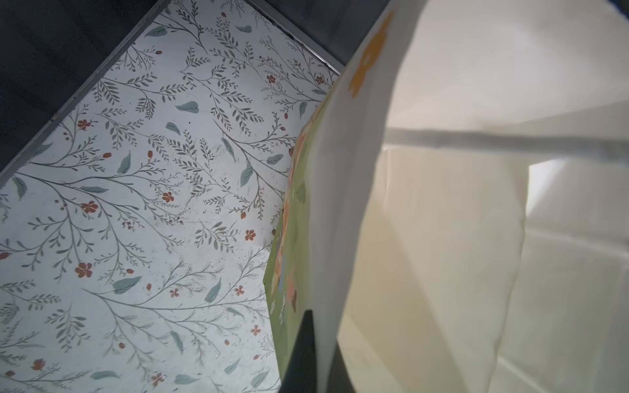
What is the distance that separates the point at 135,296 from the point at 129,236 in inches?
2.96

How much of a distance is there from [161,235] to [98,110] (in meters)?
0.185

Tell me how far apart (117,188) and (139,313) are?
16.2 centimetres

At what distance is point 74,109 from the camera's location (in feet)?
0.983

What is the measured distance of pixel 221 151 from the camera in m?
0.353

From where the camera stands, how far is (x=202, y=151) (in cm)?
34.4

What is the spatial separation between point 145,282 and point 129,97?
0.818ft

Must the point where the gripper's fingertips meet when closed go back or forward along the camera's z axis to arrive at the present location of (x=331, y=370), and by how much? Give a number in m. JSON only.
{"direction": "back", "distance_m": 0.031}

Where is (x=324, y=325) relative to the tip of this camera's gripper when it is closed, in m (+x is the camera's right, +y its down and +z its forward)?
(0.004, -0.010, -0.018)

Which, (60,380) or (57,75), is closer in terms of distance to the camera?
(60,380)

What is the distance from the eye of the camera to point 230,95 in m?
0.367

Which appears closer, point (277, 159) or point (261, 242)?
point (261, 242)

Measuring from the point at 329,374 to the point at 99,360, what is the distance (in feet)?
1.253

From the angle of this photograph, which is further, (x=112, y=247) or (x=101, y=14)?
(x=101, y=14)

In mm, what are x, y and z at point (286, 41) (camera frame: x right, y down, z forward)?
(-53, -270, 409)

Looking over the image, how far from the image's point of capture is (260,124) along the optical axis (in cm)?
37.7

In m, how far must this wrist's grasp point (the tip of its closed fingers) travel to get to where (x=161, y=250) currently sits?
0.309

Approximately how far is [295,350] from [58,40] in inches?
17.89

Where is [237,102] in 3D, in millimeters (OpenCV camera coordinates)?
(-130, -149, 369)

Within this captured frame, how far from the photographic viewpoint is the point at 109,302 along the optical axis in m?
0.289

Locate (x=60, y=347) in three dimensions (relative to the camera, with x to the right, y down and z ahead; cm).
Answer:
(-31.2, 17.2, 27.0)

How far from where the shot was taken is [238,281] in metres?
0.339

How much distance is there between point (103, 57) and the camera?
325 mm

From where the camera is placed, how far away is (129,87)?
323 mm

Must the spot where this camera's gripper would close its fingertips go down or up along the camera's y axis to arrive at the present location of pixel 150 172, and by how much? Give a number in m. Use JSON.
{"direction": "up", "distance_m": 0.085}
